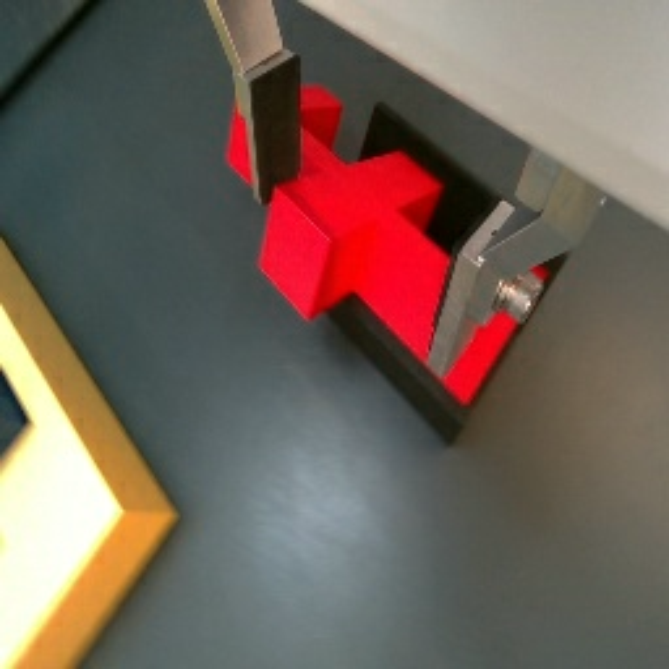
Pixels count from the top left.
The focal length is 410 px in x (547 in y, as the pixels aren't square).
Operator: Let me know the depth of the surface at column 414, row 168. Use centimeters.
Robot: 22.4 centimeters from the camera.
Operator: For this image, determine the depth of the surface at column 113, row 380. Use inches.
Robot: Around 10.2 inches.
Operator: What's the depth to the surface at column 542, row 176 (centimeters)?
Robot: Roughly 9.4 centimeters.
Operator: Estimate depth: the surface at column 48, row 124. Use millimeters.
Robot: Looks like 326 millimeters.
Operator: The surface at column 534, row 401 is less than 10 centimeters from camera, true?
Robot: no
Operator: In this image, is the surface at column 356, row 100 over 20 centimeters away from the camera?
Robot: yes
